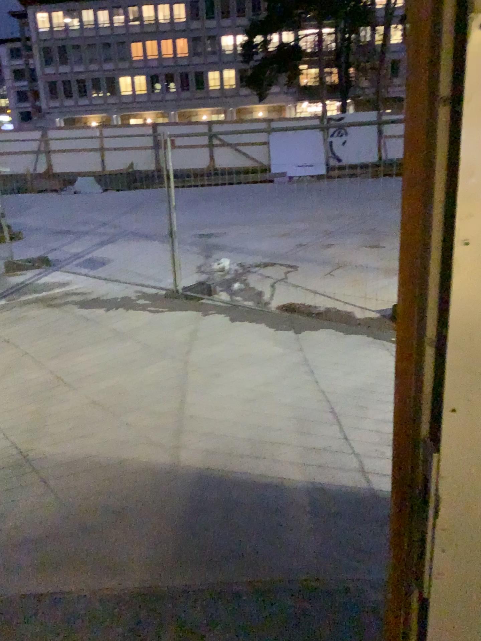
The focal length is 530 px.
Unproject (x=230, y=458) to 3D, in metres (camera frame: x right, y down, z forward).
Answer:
(-0.05, 0.74, 2.72)

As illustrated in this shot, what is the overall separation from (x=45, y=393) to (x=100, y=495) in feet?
4.88

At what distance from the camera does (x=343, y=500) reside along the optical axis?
2305 millimetres

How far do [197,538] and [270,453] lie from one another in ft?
2.38

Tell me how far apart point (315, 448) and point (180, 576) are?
107 cm

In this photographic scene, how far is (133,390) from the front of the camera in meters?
3.68

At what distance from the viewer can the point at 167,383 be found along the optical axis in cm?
376

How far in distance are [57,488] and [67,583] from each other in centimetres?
69

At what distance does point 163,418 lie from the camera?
3234 mm

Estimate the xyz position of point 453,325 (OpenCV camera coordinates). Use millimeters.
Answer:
(243, 14, 603)

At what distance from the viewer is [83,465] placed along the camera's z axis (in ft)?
8.96

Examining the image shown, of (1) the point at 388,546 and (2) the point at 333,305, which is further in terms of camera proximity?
(2) the point at 333,305

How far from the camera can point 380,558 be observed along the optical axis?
6.38ft

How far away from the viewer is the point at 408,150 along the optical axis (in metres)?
0.63

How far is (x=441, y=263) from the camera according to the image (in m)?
0.59

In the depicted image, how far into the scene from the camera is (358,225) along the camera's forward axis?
15.1 feet

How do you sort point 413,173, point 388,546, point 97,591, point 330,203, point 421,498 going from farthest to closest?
point 330,203 → point 97,591 → point 388,546 → point 421,498 → point 413,173

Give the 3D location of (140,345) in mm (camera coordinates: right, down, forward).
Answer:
(-858, 278, 4598)

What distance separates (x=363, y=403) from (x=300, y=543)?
132cm

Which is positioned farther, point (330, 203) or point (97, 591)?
point (330, 203)

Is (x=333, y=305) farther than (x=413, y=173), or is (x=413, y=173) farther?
(x=333, y=305)

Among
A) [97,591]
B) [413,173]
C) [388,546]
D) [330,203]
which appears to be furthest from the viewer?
[330,203]

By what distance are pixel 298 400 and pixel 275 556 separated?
1.41 m
